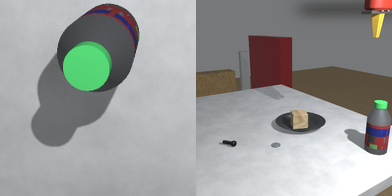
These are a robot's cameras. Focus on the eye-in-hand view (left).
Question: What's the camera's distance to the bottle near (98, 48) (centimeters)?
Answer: 27.5

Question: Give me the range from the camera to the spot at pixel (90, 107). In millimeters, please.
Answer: 424

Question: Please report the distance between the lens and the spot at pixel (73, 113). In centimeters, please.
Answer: 42.8

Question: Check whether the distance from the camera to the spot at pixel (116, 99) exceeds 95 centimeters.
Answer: No

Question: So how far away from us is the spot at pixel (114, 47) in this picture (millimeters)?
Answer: 295

